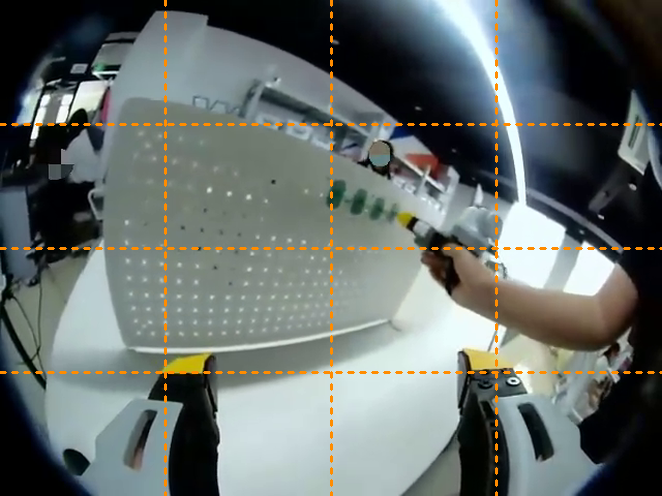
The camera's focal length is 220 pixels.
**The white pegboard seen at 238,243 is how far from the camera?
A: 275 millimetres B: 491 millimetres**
A

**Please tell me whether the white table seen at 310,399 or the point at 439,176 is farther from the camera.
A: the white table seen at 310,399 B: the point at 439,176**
B

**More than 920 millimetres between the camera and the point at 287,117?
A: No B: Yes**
B

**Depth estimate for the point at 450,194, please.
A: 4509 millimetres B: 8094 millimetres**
A

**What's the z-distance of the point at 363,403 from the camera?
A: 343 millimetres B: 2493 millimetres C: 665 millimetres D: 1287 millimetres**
A

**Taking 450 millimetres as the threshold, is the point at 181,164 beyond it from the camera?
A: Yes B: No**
B

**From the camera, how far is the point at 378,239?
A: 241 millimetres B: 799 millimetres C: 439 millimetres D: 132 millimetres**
C

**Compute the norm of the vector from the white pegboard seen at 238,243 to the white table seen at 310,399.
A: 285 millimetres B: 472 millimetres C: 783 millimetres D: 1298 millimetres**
A

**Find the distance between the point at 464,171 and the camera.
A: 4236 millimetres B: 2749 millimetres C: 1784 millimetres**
A

